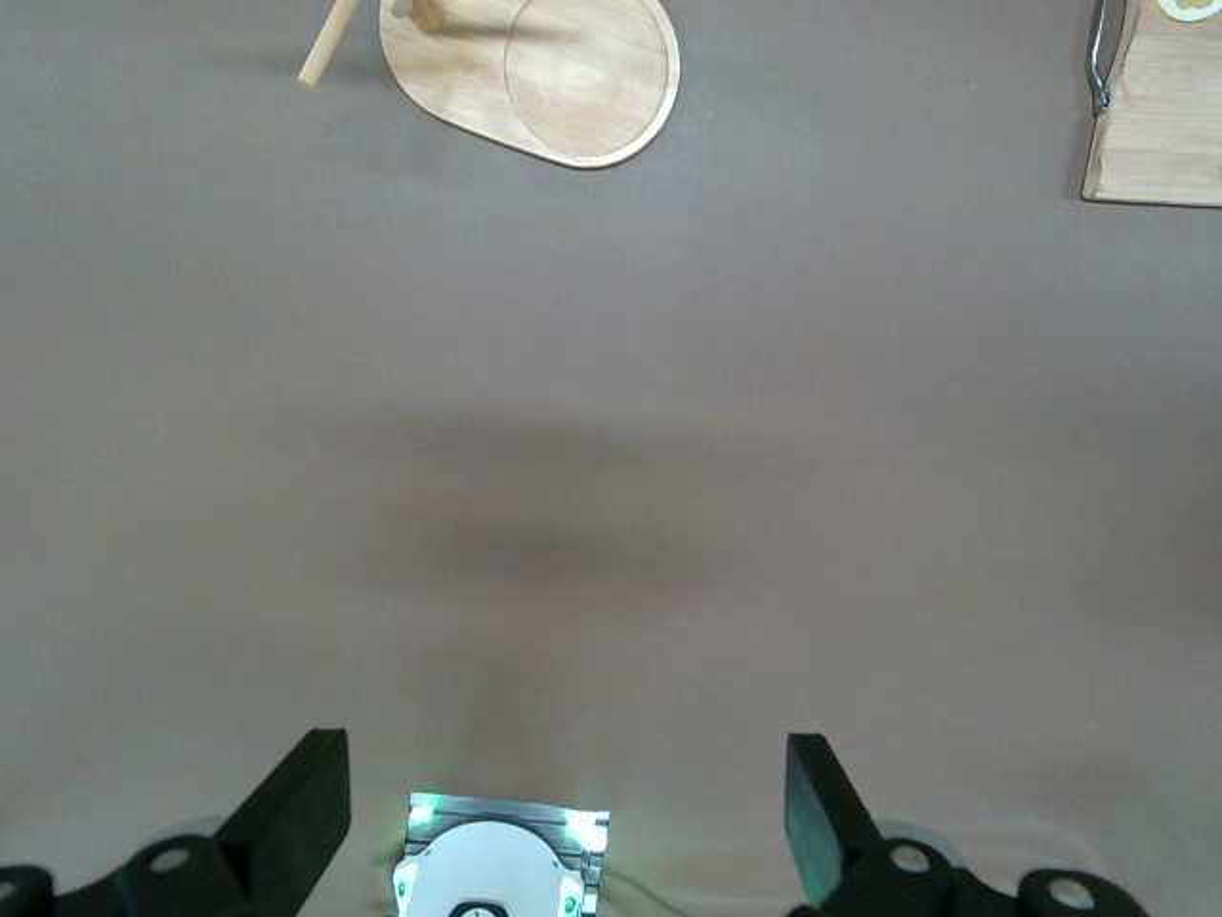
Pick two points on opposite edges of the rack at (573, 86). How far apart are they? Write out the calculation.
Physical size ~ 20.6 cm
Edge pixels: (400, 84), (678, 84)
Size in the image = 678 - 400 = 278 px
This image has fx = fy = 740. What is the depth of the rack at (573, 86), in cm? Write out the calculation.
Depth = focal length * physical size / size in the image = 740 * 20.6 / 278 = 54.8 cm
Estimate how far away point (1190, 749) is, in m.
0.728
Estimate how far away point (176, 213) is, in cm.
56.9
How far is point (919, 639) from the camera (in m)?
0.686
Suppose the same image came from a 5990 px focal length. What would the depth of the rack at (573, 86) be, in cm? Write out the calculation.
Depth = focal length * physical size / size in the image = 5990 * 20.6 / 278 = 443.9 cm
